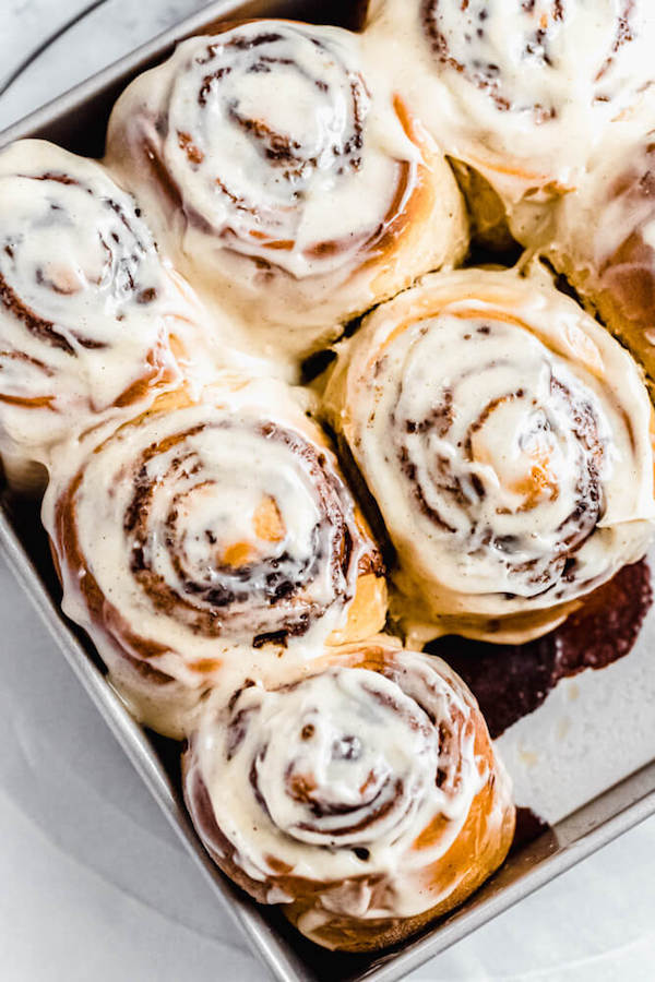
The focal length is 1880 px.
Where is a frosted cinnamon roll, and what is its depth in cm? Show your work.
Pixel: (211, 549)
Edges: (63, 608), (345, 490)
Size in pixels = √((345 - 63)² + (608 - 490)²) = 306 px
Actual size ≈ 8.2 cm
Depth = focal length · actual size / size in pixels = 1880 · 8.2 / 306 = 50.4 cm
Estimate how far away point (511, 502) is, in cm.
50.7
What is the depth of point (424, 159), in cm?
51.8
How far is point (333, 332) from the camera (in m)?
0.537
